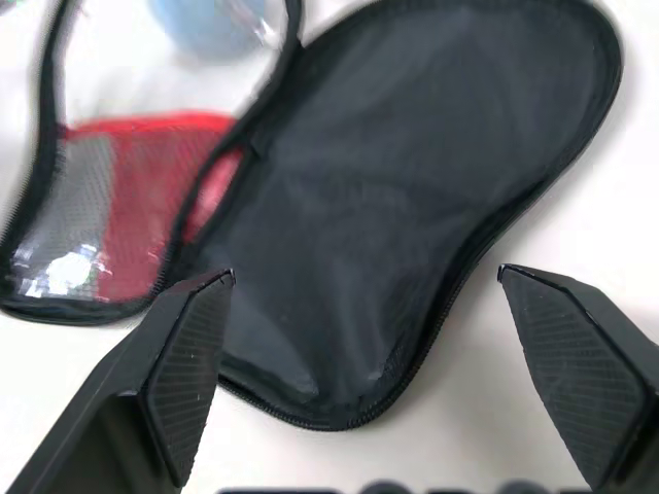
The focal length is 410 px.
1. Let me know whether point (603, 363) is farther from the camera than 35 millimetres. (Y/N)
Y
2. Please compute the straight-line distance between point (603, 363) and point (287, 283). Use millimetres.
112 millimetres
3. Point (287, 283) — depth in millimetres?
160 millimetres
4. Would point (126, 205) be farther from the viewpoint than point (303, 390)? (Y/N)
Y
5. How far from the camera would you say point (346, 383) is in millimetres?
131 millimetres
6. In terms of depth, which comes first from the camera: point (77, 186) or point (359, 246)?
point (359, 246)
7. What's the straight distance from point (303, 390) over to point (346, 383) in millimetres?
16 millimetres
